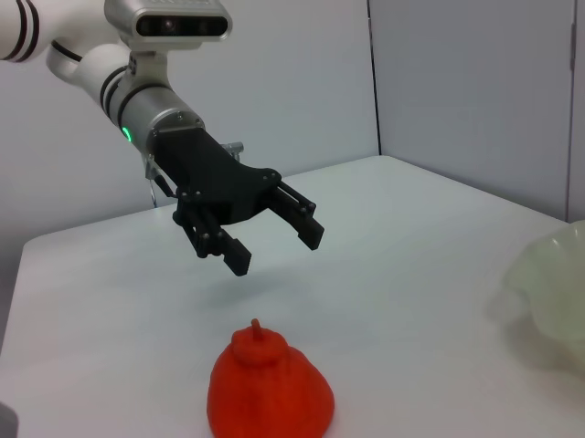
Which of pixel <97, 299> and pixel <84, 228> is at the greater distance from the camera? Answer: pixel <84, 228>
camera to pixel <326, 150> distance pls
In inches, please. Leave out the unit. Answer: 37.3
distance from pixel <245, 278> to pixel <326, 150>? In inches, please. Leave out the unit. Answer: 16.0
